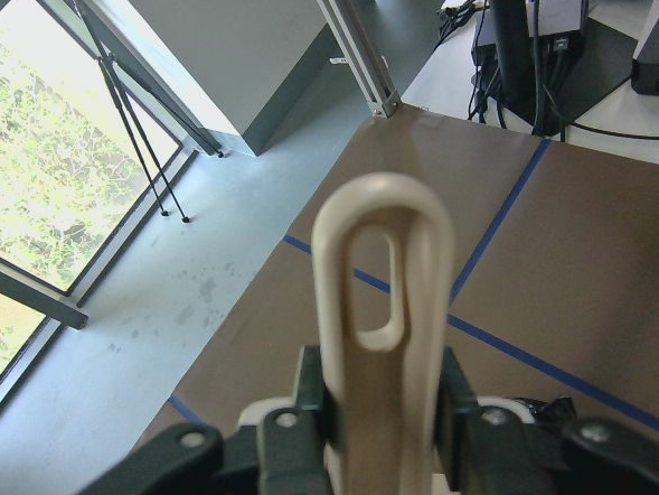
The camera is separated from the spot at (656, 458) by 9.4 cm.
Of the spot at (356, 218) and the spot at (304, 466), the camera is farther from the spot at (356, 218).
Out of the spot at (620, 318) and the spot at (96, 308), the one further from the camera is the spot at (96, 308).
